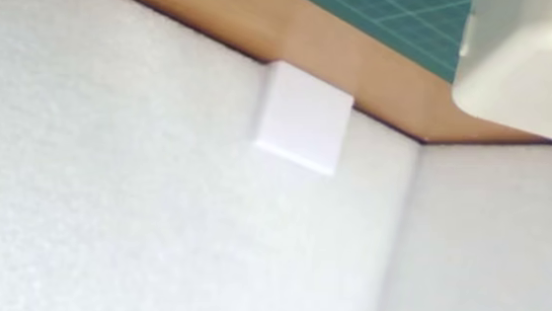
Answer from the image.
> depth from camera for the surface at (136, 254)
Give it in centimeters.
around 50.1 centimeters
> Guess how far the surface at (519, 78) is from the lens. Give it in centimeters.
around 27.5 centimeters
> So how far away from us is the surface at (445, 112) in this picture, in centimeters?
around 55.6 centimeters
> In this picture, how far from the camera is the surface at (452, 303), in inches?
around 22.6 inches
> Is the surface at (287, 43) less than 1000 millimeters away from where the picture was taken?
yes
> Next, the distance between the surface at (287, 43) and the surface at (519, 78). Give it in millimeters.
around 248 millimeters
